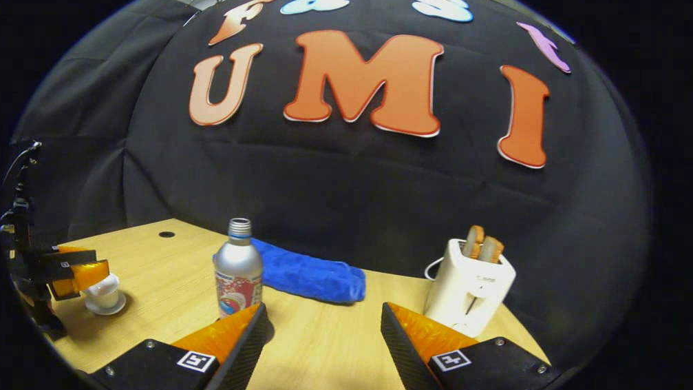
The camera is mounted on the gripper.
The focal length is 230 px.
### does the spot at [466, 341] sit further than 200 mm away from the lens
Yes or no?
no

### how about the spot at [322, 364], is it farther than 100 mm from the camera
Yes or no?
yes

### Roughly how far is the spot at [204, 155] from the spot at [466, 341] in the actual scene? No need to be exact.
728 mm

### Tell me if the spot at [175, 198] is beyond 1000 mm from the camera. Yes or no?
no

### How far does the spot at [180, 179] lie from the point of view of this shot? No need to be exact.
551 mm

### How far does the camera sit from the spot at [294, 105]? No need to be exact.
539 mm

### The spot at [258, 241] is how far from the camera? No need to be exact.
575 mm

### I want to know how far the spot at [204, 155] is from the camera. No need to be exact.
561 mm

